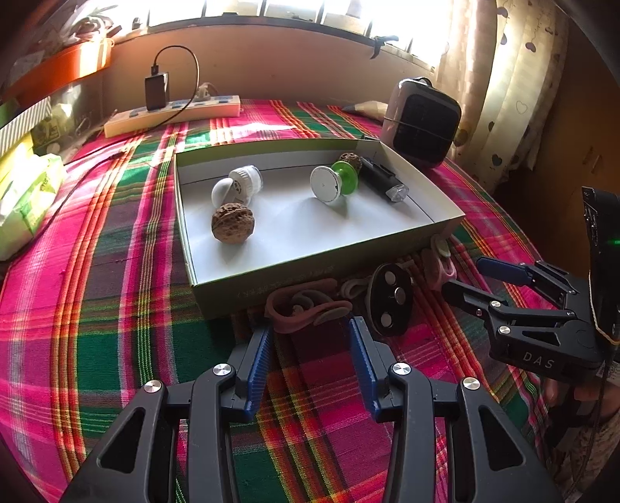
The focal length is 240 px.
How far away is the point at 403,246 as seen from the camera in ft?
0.565

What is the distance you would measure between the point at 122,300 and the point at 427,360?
20.3 cm

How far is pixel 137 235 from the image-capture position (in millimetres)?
151

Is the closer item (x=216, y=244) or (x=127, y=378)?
(x=127, y=378)

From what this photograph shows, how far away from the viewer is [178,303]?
127mm

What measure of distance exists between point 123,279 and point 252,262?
9.5 centimetres

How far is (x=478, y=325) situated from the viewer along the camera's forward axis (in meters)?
0.160

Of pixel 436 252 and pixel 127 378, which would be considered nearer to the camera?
pixel 127 378

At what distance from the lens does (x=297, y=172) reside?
23.6 cm

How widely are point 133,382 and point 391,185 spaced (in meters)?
0.268

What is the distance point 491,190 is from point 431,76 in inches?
21.04

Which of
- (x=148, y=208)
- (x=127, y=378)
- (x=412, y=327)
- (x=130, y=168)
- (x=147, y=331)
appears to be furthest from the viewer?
(x=130, y=168)

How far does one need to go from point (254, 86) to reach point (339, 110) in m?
0.213

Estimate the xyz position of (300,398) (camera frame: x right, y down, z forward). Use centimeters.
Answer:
(-0.5, 7.0, 11.0)

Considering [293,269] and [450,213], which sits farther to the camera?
[450,213]

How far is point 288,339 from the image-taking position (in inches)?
5.11

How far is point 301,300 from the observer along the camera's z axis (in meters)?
0.130

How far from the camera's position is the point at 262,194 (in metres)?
0.203

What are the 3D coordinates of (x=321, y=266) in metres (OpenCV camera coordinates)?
(0.007, 0.002, 0.133)

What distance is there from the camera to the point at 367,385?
0.077 m

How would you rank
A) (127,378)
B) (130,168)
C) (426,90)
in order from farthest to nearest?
1. (426,90)
2. (130,168)
3. (127,378)

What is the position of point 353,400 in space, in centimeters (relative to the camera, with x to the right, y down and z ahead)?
(2.4, 7.5, 11.3)

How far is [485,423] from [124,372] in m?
0.166
